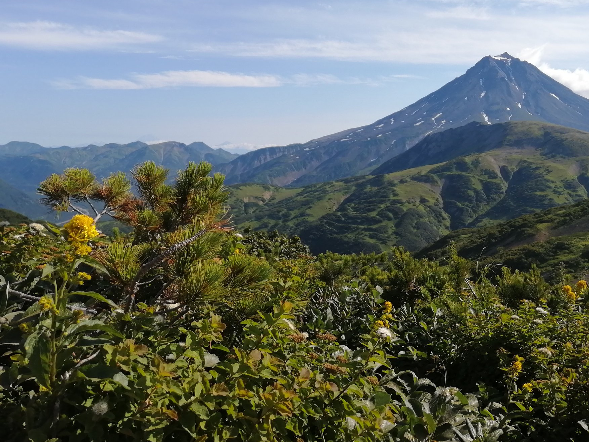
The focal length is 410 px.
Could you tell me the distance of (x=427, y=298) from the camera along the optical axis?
20.3 feet

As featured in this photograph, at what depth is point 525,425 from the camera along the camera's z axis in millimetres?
3638

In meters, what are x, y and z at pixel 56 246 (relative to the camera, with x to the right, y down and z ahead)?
(-2.31, 0.25, 4.13)

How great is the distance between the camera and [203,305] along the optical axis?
11.1 feet

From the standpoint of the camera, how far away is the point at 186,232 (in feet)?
11.4

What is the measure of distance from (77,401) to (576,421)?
11.5 ft

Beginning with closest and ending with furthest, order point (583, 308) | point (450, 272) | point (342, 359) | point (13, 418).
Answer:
point (13, 418), point (342, 359), point (583, 308), point (450, 272)

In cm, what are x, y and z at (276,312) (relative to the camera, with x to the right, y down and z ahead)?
(-12, 61, 280)

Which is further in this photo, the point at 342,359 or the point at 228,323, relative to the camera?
the point at 228,323

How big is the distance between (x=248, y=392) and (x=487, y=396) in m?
2.57

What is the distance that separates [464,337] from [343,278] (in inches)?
98.4

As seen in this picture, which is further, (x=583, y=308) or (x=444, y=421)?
(x=583, y=308)

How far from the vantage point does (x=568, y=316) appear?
184 inches

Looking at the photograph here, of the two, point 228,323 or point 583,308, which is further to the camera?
point 583,308

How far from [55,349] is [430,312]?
14.7ft

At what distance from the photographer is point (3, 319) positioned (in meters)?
2.90

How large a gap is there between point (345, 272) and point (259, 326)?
471cm

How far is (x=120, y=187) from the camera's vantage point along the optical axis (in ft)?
15.7

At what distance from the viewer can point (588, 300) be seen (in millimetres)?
6598

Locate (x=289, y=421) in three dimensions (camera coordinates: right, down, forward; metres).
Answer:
(-0.02, 1.14, 2.39)

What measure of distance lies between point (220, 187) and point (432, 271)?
4341 millimetres

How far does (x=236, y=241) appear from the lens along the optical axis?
16.3 ft

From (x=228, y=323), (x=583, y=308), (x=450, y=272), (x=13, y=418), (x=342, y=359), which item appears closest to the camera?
(x=13, y=418)
